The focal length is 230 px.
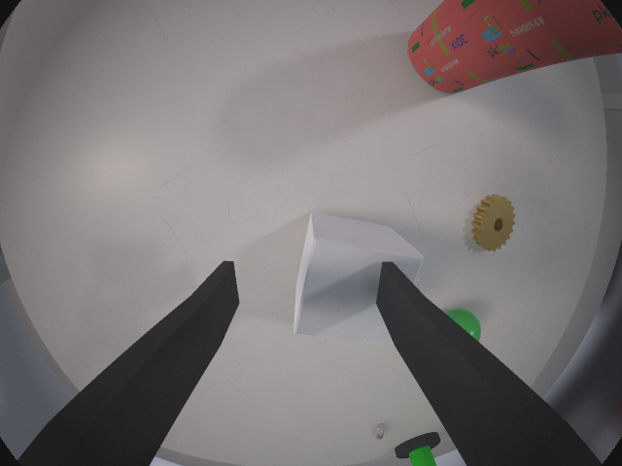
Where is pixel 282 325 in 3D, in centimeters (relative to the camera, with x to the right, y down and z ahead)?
(-2.2, 7.3, 17.1)

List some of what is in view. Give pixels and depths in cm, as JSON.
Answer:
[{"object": "gear", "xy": [487, 220], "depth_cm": 13.7}, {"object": "block", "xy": [347, 277], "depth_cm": 9.9}, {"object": "battery", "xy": [380, 431], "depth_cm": 22.7}]

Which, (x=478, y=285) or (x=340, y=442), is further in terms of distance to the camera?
(x=340, y=442)

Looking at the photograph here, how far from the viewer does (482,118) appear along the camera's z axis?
124 millimetres

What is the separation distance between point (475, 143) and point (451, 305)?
13.6 centimetres

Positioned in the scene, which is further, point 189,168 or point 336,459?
point 336,459

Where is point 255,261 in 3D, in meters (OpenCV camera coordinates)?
(-0.038, 0.019, 0.153)

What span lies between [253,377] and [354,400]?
0.380ft

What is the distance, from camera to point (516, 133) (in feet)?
0.413

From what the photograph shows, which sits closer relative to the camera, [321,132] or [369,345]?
[321,132]

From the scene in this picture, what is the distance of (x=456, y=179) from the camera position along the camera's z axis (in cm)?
13.9

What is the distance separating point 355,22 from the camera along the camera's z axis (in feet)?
0.345

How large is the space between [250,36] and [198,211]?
0.122 m

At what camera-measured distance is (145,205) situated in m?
0.139

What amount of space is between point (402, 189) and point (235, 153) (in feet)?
0.355

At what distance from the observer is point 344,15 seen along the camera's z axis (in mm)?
103

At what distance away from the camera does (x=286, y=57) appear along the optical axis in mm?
113

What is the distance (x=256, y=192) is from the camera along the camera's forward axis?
5.48 inches
